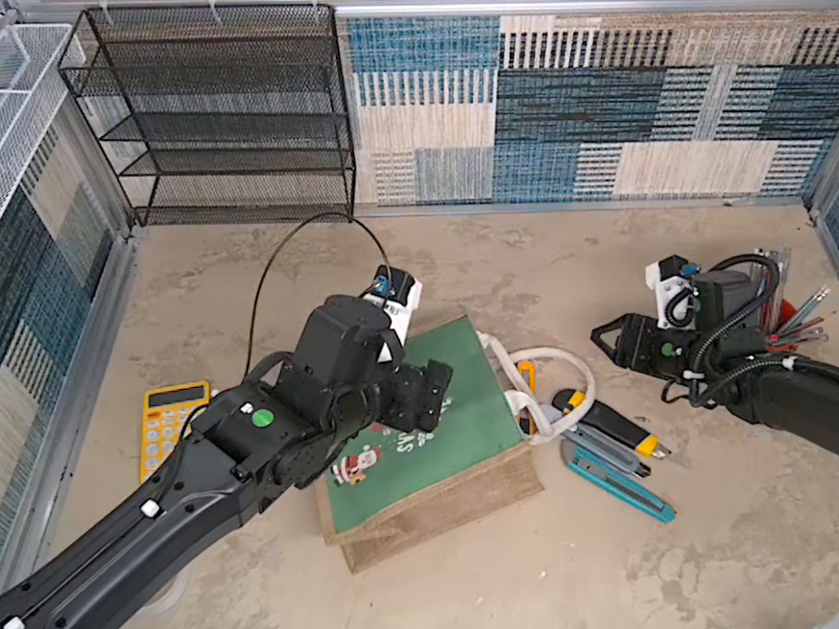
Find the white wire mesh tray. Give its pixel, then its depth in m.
(28, 68), 0.937 m
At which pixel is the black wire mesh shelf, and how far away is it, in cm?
(199, 112), 111.4 cm
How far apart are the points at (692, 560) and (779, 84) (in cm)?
70.4
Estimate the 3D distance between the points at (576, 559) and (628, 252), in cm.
52.0
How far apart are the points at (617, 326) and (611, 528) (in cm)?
25.1
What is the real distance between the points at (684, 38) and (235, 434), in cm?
84.2
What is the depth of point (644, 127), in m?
1.16
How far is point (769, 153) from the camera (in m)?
1.20
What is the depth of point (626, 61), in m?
1.07
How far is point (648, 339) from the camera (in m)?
0.86
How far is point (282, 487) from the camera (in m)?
0.53
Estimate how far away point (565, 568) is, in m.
0.86
